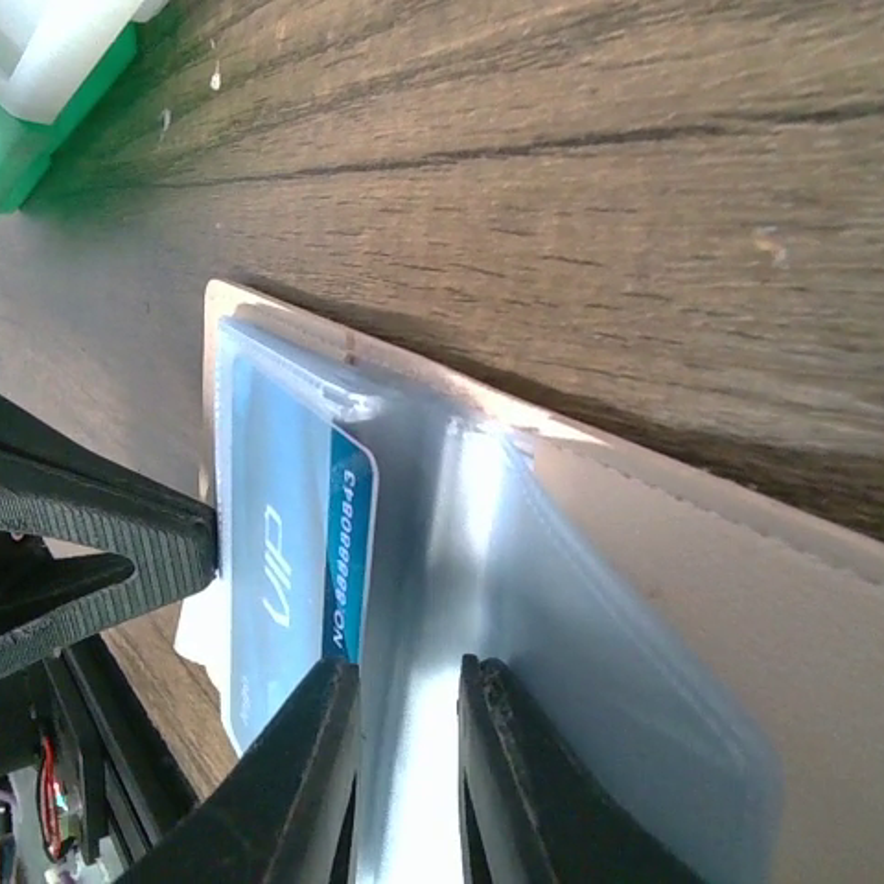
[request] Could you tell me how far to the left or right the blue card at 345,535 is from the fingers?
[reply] Maybe 1.0 cm to the left.
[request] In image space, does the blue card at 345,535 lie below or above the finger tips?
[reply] In the photo, the blue card at 345,535 is above the finger tips.
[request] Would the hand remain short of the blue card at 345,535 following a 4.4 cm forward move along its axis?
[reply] No.
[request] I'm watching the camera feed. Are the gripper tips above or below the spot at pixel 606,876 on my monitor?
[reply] In the picture, the gripper tips are above the spot at pixel 606,876.
